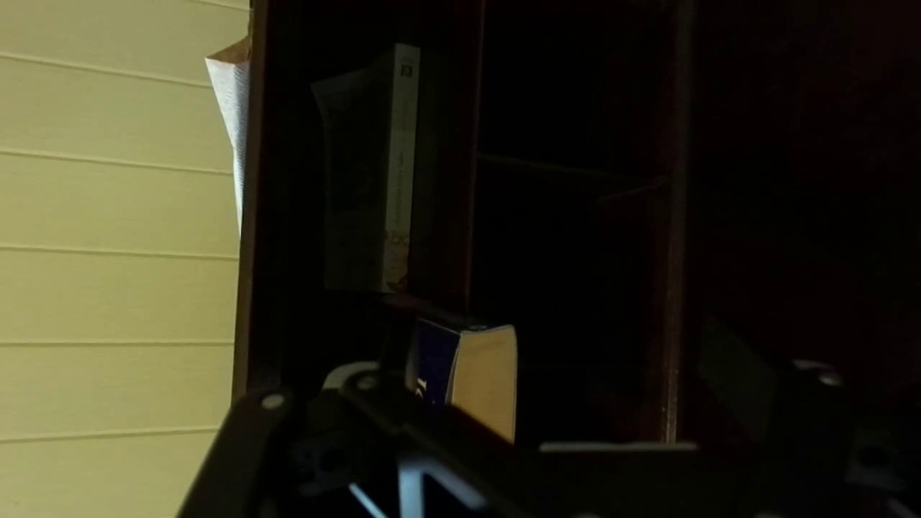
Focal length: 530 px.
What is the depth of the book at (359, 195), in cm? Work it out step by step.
Real size ≈ 19.1 cm
Endpoints: (355, 289), (365, 67)
Size in the image = √((365 − 355)² + (289 − 67)²) = 222 px
Depth = focal length × real size ÷ size in the image = 530 × 19.1 ÷ 222 = 45.6 cm
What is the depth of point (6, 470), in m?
0.44
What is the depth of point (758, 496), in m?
0.07
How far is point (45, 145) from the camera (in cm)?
45.3
